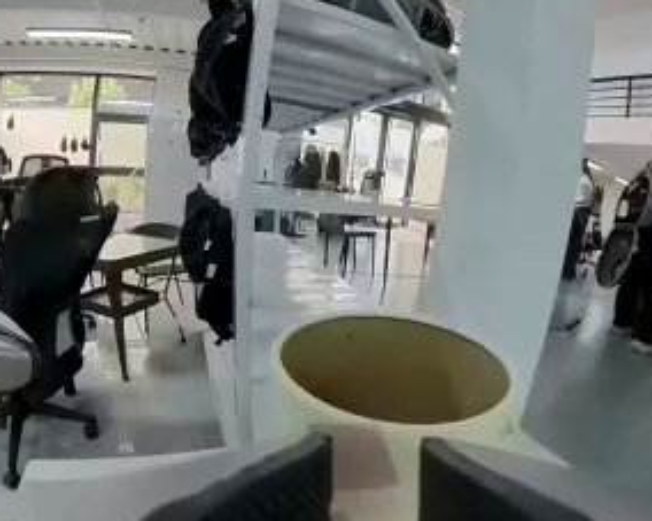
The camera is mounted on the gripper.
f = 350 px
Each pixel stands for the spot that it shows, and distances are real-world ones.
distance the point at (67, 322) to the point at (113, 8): 340.1 cm
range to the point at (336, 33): 76.5 cm
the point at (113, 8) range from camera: 281.5 cm
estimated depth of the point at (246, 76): 63.3 cm
